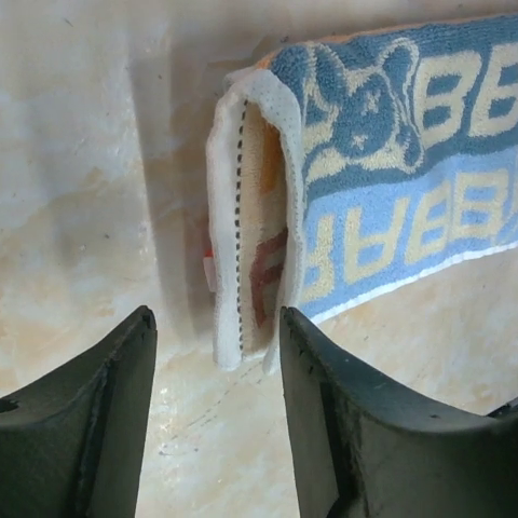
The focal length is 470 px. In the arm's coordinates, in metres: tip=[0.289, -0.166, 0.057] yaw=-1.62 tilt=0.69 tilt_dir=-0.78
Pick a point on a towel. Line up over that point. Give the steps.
Towel: at (398, 142)
Spot straight below the gripper: (159, 268)
Offset right in the image ~ 0.097 m
Offset up in the image ~ 0.047 m
Image right, in the arm's axes = (cos(yaw), sin(yaw)) = (cos(-1.62), sin(-1.62)) = (-0.049, -0.999)
Image up, in the arm's axes = (-sin(yaw), cos(yaw)) = (0.999, -0.049)
Move = offset right * image right + offset up * image up = 0.097 * (-0.049, -0.999) + 0.047 * (0.999, -0.049) = (0.042, -0.099) m
Target = tip + move = (0.289, -0.166) + (0.042, -0.099) = (0.331, -0.265) m
Length of the move = sqrt(0.042**2 + (-0.099)**2) = 0.108 m
Lined up before the move (within 0.02 m)? 0.108 >= 0.02, so no
